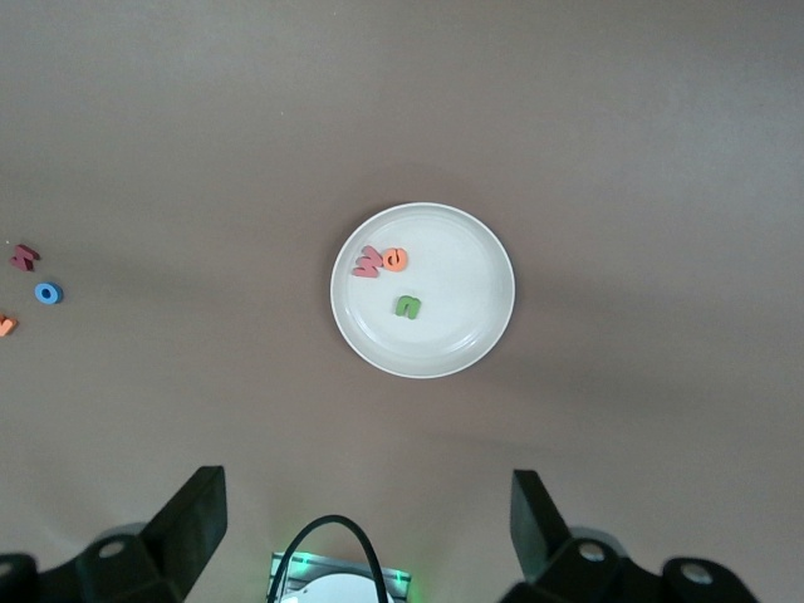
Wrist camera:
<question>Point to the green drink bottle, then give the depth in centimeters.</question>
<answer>I don't see any green drink bottle in this image.</answer>
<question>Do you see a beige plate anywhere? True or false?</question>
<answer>True.</answer>
